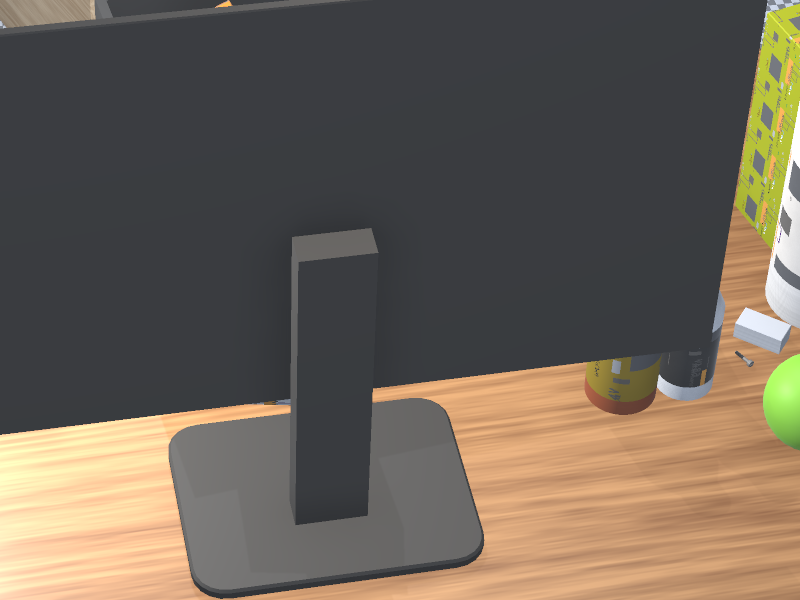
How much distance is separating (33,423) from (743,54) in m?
0.561

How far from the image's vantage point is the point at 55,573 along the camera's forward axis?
1.931 m

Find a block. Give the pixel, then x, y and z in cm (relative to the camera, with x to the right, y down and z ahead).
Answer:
[762,330], at (29.2, 2.5, 211.7)

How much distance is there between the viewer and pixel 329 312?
181.1 centimetres

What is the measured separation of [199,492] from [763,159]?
55.8 centimetres

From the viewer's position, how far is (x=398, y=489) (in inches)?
78.30

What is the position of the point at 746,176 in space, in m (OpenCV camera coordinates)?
(0.291, -0.104, 2.213)

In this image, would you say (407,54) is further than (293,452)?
No

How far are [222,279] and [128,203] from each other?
0.330ft

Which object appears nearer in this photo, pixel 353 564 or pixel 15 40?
pixel 15 40

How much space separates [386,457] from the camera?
79.21 inches

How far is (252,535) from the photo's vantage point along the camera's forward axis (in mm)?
1951

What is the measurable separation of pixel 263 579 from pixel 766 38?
1.981 feet

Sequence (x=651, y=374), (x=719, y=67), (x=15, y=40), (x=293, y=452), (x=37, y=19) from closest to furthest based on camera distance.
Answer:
(x=15, y=40), (x=719, y=67), (x=293, y=452), (x=651, y=374), (x=37, y=19)

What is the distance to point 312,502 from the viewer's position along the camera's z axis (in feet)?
6.384

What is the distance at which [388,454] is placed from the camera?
2014 millimetres

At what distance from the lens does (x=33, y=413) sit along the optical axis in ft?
6.099

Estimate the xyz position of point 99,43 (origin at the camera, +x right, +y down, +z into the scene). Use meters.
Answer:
(-0.188, -0.160, 1.642)
